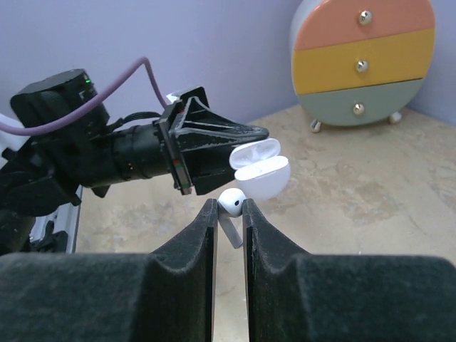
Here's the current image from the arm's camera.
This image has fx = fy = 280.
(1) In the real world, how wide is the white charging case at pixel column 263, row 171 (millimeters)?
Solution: 48 mm
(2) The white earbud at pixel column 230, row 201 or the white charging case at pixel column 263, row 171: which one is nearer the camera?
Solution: the white earbud
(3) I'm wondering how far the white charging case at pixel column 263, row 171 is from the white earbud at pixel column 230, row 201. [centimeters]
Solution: 9.7 cm
